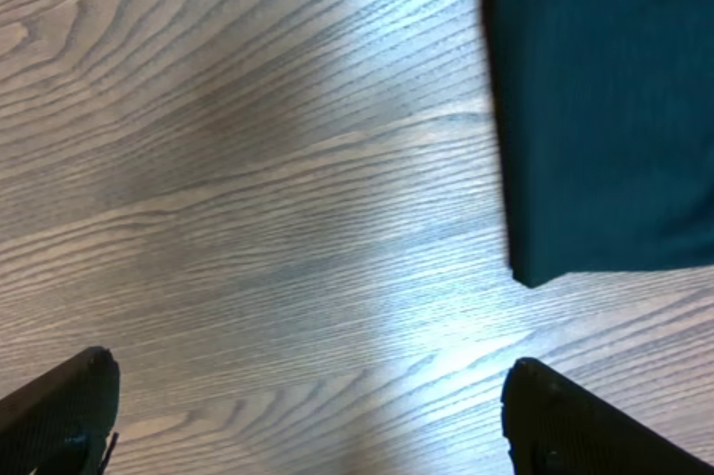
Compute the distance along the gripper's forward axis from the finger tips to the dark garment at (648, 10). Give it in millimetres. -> 217 mm in the pointing direction.
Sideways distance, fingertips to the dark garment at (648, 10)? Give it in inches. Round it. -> 7 in right, more or less.
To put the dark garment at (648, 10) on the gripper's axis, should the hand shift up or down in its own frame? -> Go up.
